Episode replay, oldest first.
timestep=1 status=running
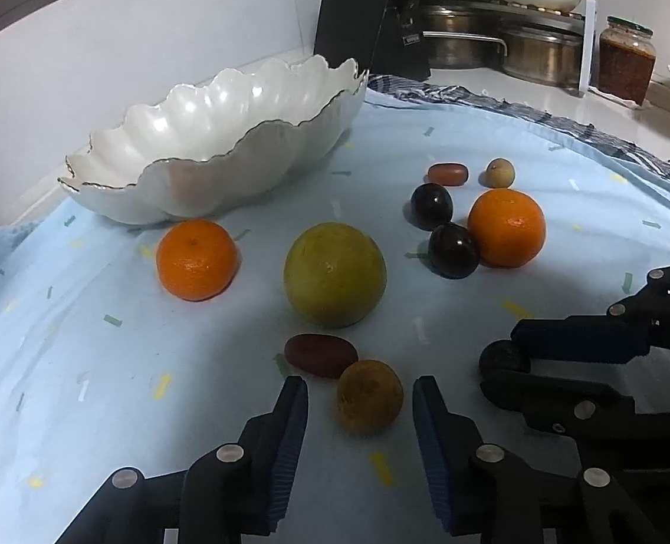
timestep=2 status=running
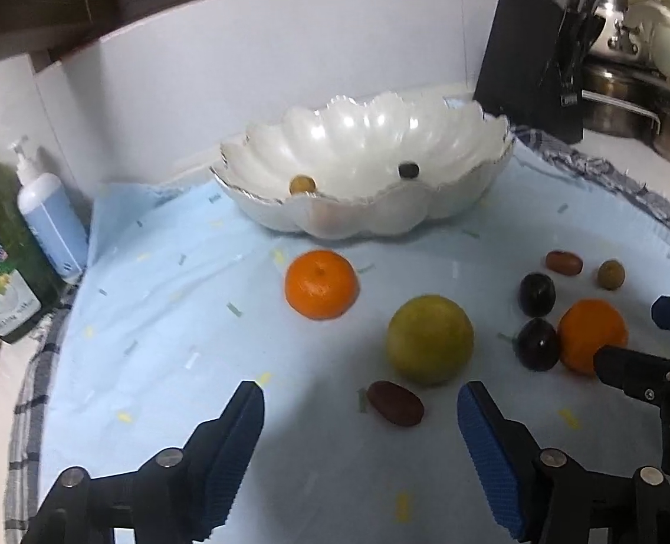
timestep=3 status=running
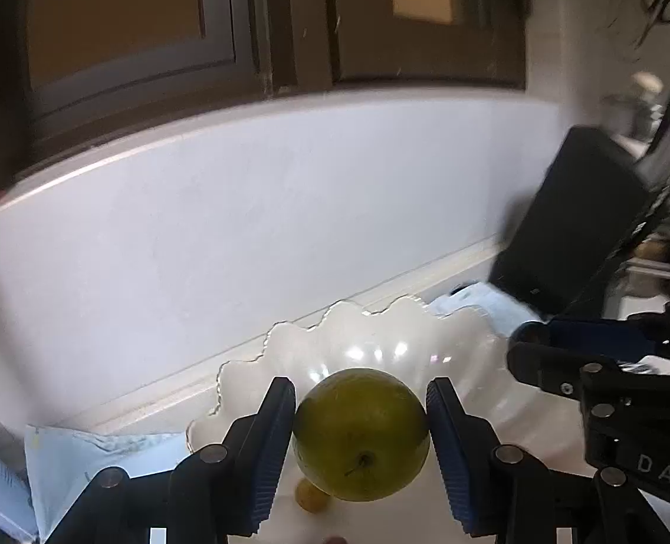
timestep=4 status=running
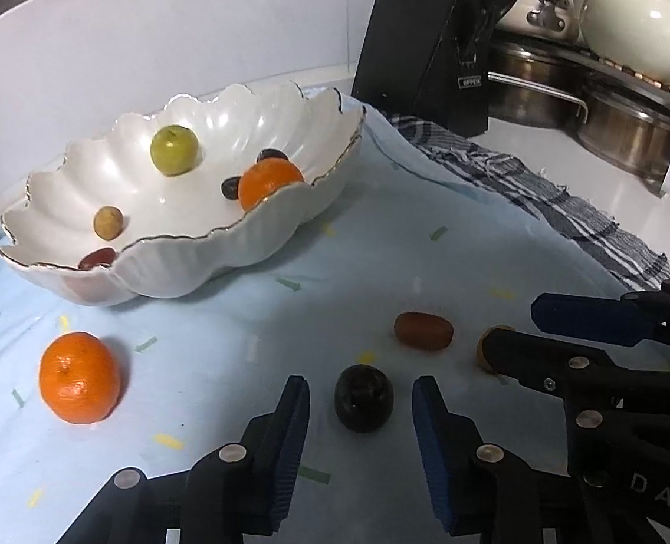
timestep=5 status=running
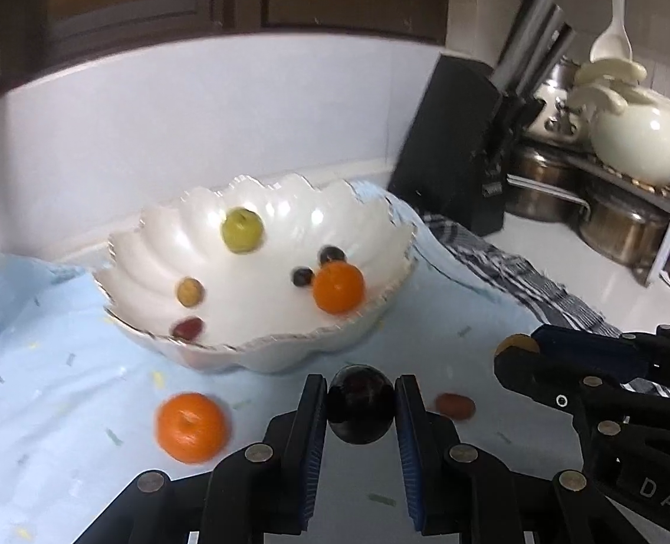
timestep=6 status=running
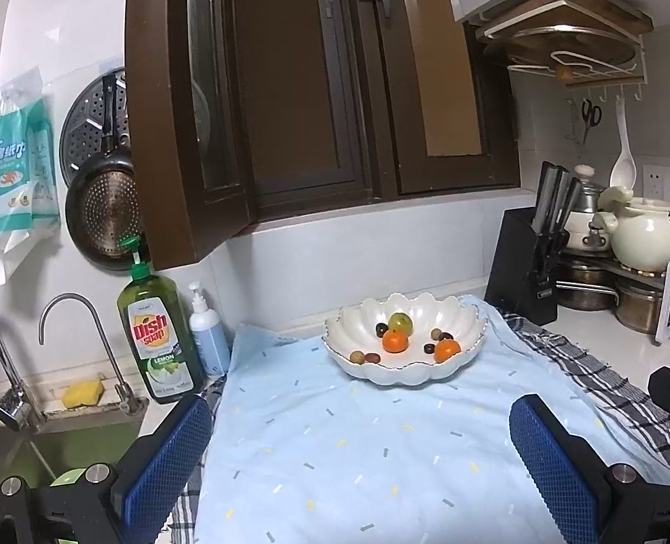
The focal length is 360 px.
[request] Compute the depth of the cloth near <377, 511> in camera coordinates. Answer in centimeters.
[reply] 32.1 cm
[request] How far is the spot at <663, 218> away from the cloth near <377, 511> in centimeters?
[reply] 67.2 cm
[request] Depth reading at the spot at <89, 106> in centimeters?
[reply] 51.8 cm
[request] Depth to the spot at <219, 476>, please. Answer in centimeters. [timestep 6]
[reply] 39.5 cm
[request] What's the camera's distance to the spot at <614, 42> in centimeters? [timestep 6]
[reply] 38.4 cm
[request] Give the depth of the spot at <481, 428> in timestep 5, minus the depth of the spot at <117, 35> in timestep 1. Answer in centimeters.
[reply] -7.9 cm
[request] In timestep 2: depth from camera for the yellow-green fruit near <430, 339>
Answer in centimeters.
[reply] 16.9 cm
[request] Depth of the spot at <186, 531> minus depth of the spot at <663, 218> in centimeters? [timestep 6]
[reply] -14.4 cm
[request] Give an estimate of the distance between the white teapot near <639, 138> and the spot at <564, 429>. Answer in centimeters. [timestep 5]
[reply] 37.6 cm
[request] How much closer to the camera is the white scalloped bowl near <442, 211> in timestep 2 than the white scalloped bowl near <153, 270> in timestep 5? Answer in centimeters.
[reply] 7.4 cm
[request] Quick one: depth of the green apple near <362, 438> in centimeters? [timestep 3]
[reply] 10.1 cm
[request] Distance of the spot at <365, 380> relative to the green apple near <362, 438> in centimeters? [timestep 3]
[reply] 1.9 cm
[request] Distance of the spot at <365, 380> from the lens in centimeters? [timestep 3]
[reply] 11.1 cm
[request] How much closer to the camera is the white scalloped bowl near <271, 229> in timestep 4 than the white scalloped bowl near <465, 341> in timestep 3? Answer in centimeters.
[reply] 12.9 cm
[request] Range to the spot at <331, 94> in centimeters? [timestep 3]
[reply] 32.0 cm
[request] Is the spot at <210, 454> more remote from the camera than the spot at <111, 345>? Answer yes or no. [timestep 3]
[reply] no
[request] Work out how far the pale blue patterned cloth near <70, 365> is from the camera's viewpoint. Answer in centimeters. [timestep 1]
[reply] 17.1 cm
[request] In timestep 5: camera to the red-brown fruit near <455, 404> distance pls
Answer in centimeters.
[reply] 22.8 cm
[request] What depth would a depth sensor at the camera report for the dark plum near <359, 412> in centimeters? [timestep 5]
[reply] 11.1 cm
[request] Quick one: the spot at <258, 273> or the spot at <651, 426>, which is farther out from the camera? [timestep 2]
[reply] the spot at <258, 273>
